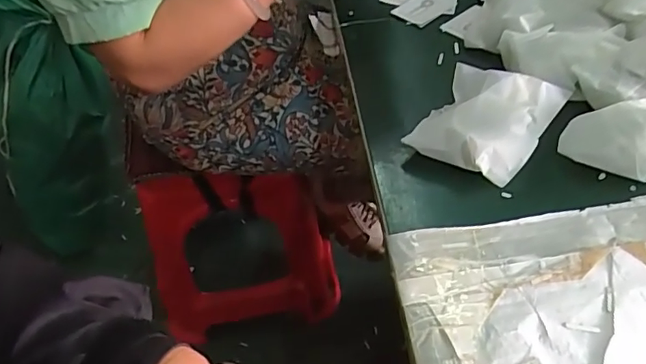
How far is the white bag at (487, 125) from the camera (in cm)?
44.1
